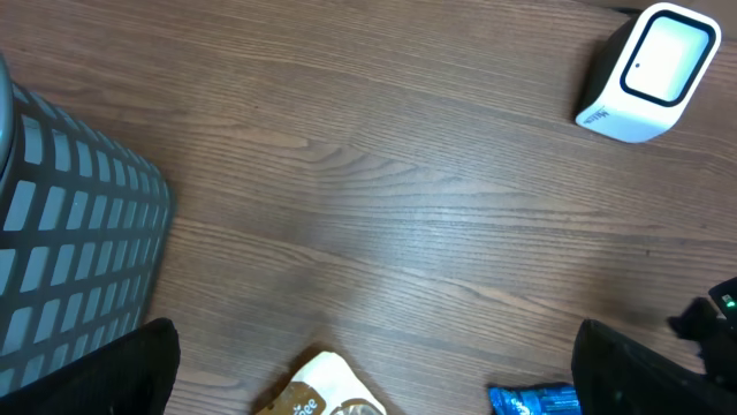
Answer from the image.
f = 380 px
Input: tool tip to the packet at <326, 391>, in tool frame
(Unit: mm)
Output: left: 47, down: 278, forward: 201
Input: Does the grey gridded bin at <85, 195> lie left or right of the jaws?
Output: left
Input: fingertips to the grey gridded bin at <85, 195>, forward component along the tool axis only in mm? Number only.
Output: 151
